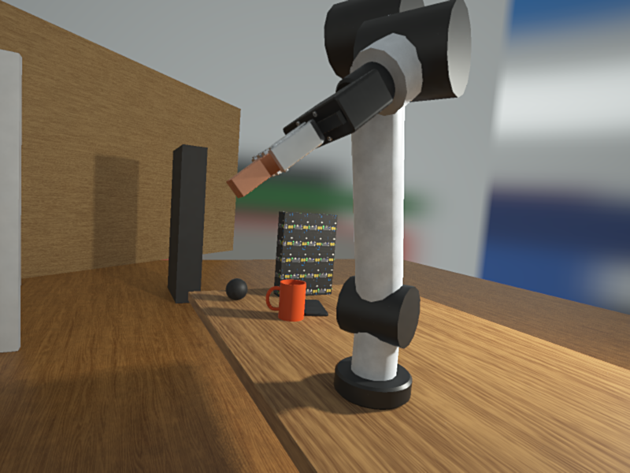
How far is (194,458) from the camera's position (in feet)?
4.287

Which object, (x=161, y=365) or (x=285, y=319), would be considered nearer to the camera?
(x=285, y=319)

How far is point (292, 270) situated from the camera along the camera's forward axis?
1200 mm

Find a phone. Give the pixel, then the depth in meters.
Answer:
[314, 308], 1.065 meters

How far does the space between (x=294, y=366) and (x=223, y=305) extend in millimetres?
426

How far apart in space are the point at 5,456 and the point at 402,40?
1.723 m

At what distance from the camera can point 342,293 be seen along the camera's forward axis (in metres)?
0.607

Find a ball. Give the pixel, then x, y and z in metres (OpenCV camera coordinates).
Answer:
(236, 289), at (-0.233, 0.158, 1.088)

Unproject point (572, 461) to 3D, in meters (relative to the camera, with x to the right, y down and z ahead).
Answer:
(0.338, 0.294, 0.479)

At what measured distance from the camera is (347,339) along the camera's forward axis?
860mm

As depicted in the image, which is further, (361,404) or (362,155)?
(361,404)

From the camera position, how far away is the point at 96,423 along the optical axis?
1.458 metres

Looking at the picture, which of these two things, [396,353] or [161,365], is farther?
[161,365]

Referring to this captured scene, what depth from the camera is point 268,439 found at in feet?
4.729

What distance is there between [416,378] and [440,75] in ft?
1.738

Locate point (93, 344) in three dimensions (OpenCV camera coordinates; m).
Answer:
(-1.326, 0.648, 2.189)

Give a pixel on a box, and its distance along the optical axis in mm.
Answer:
(305, 251), 1217 mm

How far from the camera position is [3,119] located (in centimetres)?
189.3

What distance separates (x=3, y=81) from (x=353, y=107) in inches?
92.59

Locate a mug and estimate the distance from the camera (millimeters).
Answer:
[289,299], 953 millimeters

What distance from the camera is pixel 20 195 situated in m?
1.984
